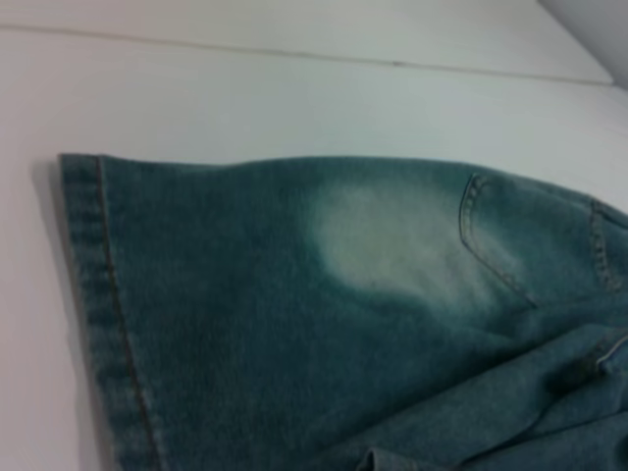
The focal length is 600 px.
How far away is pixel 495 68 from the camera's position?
0.602 meters

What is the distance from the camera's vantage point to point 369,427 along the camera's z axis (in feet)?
0.822

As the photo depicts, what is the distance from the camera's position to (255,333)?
254mm

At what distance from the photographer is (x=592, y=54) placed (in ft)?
2.817

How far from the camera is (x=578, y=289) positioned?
376 mm

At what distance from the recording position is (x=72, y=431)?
20.0 cm

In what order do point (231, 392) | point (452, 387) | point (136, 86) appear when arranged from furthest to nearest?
point (136, 86) → point (452, 387) → point (231, 392)

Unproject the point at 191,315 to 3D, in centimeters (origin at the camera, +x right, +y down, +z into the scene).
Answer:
(-4.7, 3.2, 24.5)

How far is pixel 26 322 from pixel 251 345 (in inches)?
3.35

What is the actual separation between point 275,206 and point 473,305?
12.2cm

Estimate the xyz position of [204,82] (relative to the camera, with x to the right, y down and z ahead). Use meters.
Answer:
(-0.062, -0.093, 0.359)

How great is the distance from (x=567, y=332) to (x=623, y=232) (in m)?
0.151

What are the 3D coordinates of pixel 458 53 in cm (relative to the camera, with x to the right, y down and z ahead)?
(14.6, -17.9, 58.2)

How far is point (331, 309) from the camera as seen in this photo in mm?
281

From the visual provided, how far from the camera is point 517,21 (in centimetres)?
74.2

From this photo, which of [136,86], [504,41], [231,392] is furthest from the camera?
[504,41]

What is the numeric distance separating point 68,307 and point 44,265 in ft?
0.068

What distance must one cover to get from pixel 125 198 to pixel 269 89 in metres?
0.154

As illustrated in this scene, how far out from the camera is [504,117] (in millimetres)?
534

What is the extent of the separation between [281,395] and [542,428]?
12.8cm

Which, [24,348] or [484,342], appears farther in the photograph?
[484,342]

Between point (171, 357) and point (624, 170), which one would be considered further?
point (624, 170)

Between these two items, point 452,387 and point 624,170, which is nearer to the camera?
point 452,387
